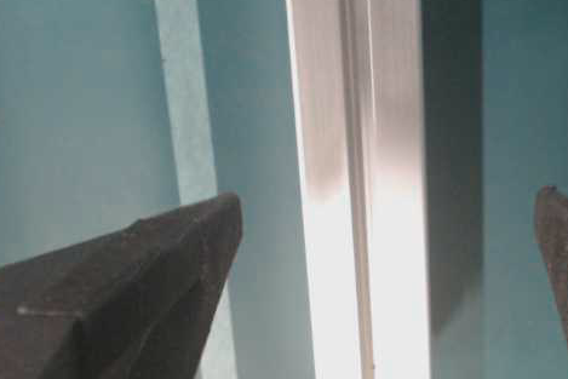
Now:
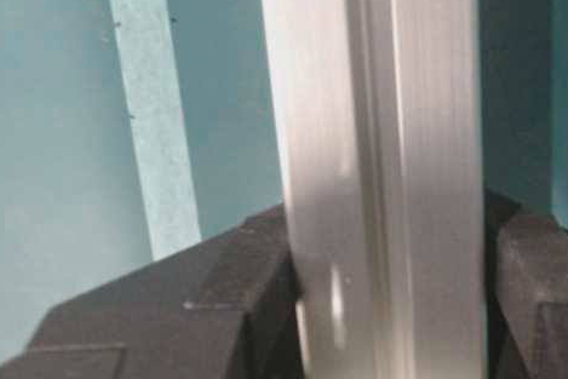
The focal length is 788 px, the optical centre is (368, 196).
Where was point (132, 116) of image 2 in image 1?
[165, 61]
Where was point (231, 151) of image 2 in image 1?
[239, 89]
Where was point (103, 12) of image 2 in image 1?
out of view
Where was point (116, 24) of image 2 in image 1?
out of view
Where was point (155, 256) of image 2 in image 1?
[179, 171]
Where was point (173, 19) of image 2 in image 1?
out of view
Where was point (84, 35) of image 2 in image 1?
out of view
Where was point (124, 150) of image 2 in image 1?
[158, 87]
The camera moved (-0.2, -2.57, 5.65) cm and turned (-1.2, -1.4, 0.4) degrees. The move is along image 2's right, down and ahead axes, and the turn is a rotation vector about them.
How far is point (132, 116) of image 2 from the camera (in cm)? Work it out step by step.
Match in image 1: (165, 61)
Lens distortion: small
Without the rotation = (165, 61) rotated by (1.2, 1.4, -0.4) degrees = (184, 46)
Disparity in y = 46 − 116 = -70 px
Pixels from centre = 46 − 196 = -150 px
Depth = (focal length × move down − pixels from centre × move ahead) ÷ disparity = (788 × (-2.57) − (-150) × 5.65) ÷ (-70) = (-2025.16 − (-847.5)) ÷ (-70) = -1177.66 ÷ (-70) = 16.8 cm
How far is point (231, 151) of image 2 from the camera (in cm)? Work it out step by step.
Match in image 1: (239, 89)
Lens distortion: small
Without the rotation = (239, 89) rotated by (1.2, 1.4, -0.4) degrees = (258, 73)
Disparity in y = 73 − 151 = -78 px
Pixels from centre = 73 − 196 = -123 px
Depth = (focal length × move down − pixels from centre × move ahead) ÷ disparity = (788 × (-2.57) − (-123) × 5.65) ÷ (-78) = (-2025.16 − (-694.95)) ÷ (-78) = -1330.21 ÷ (-78) = 17.1 cm
